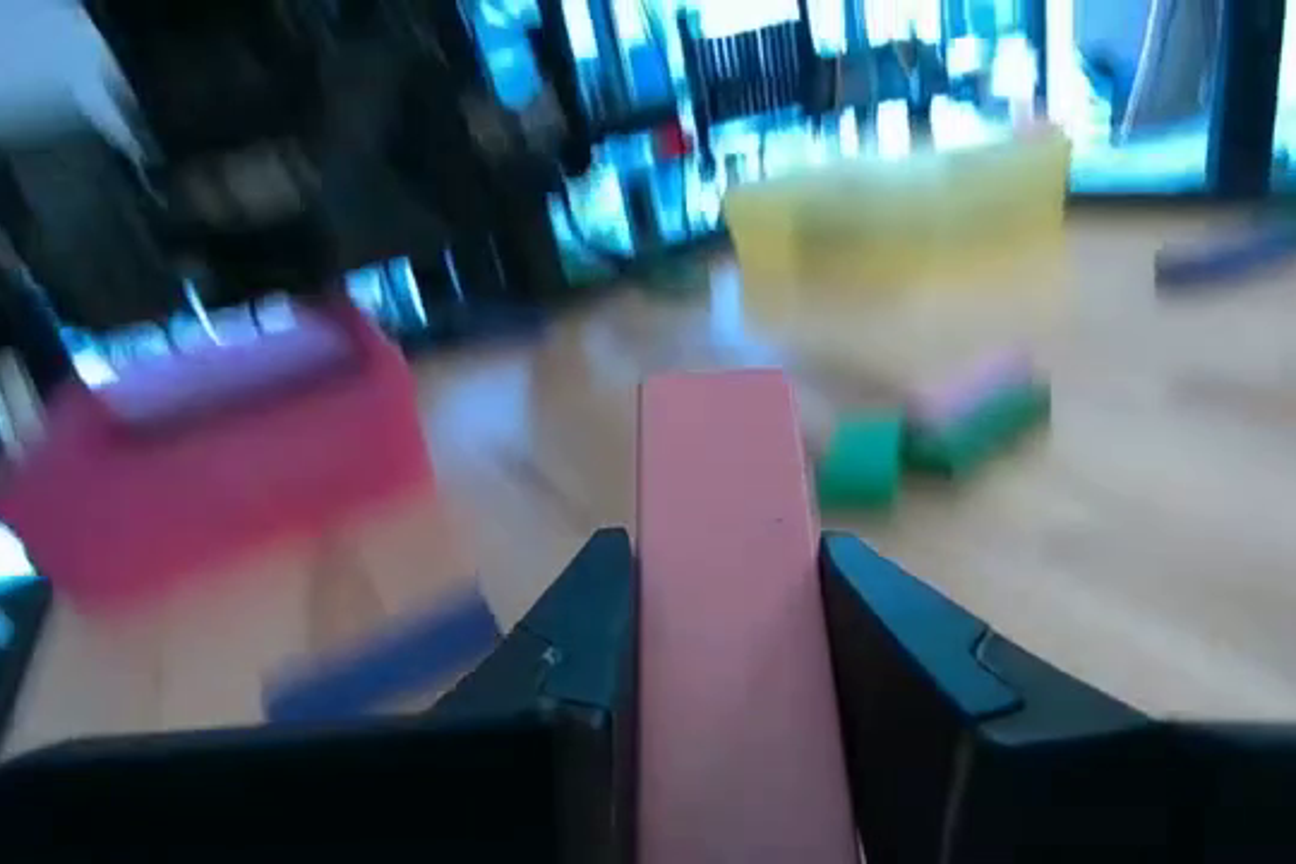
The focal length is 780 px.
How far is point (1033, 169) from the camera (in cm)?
57.8
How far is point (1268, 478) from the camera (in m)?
0.268
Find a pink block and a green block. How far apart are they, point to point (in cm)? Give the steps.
Pink block: at (135, 512), depth ≈ 34.8 cm
Green block: at (862, 464), depth ≈ 30.5 cm
Gap in the image plane ≈ 31.8 cm
Depth gap = 34.8 − 30.5 = 4.3 cm
Total distance = √(gap in the image plane² + depth gap²) = √(31.8² + 4.3²) = 32.1 cm
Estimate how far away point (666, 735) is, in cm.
8.5
